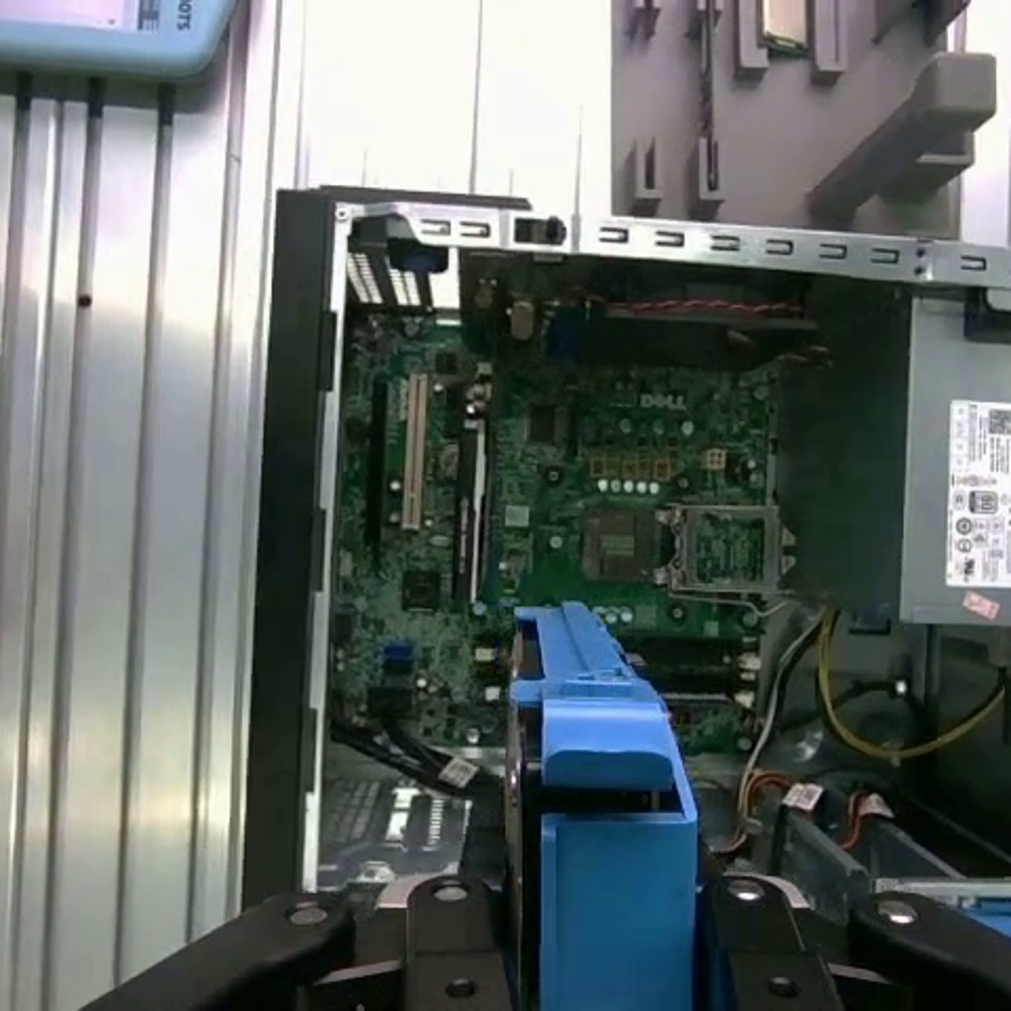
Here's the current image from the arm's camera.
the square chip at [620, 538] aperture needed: 45 mm
